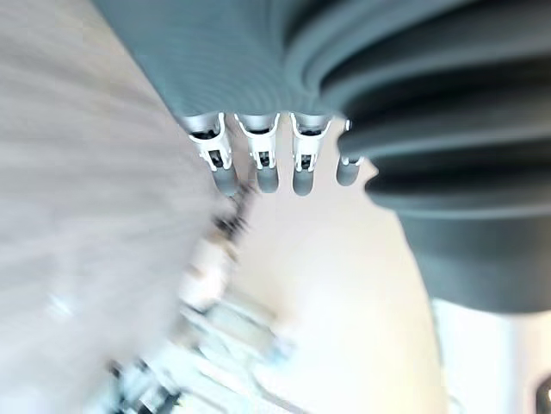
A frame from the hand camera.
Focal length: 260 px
Camera distance of the spot at <454, 243> (inches)? 3
If you measured straight from the spot at <491, 313> to the spot at <187, 116> with a ruler, what would you get (inches)? 5
Report the depth value at the spot at <491, 313>. Use inches. 3
distance camera the spot at <187, 116>
Use inches. 4
I need the actual distance from the spot at <268, 47> to the spot at <454, 243>, not the on-screen one. Use inches. 3
